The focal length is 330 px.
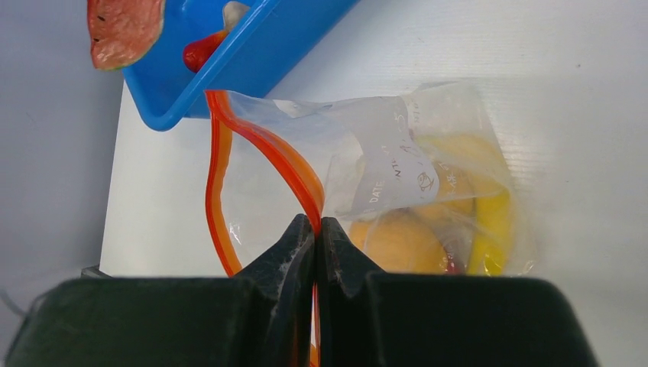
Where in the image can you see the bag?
(383, 152)

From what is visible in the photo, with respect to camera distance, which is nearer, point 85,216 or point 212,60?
point 212,60

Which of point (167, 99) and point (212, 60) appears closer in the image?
point (212, 60)

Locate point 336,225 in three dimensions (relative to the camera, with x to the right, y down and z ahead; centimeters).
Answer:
(0.6, 1.7, 12.8)

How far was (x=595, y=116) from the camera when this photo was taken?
0.278 m

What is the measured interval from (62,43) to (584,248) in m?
0.793

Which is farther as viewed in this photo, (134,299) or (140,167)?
(140,167)

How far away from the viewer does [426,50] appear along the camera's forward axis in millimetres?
351

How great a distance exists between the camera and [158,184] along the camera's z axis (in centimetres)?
55.8

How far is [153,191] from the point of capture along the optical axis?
56.3 cm

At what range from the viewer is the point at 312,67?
419 mm

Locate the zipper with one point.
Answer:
(253,133)

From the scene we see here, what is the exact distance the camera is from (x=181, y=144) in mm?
533

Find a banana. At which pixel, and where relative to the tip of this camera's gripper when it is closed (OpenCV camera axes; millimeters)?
(497, 222), offset (163, 19, 151)

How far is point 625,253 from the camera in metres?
0.265

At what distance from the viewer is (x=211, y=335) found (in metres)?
0.032

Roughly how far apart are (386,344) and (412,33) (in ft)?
1.260

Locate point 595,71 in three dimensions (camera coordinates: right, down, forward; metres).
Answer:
(0.236, -0.095, 0.280)

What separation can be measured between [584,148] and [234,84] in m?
0.354

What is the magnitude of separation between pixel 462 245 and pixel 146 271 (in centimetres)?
51.4
